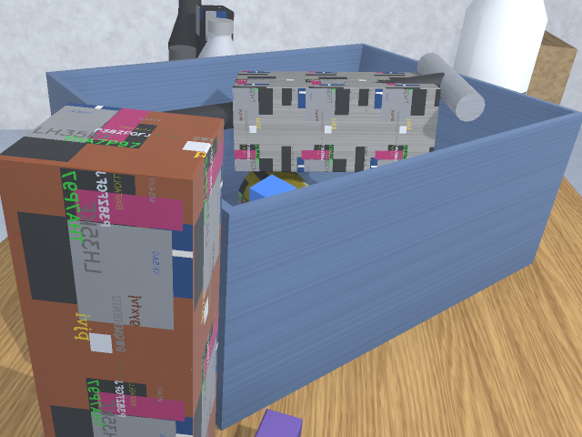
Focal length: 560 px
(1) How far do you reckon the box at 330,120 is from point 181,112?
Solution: roughly 0.138 m
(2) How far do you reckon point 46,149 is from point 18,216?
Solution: roughly 0.029 m
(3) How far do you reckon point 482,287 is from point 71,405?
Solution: roughly 0.413 m
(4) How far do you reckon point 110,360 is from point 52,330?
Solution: roughly 0.029 m
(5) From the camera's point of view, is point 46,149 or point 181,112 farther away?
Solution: point 181,112
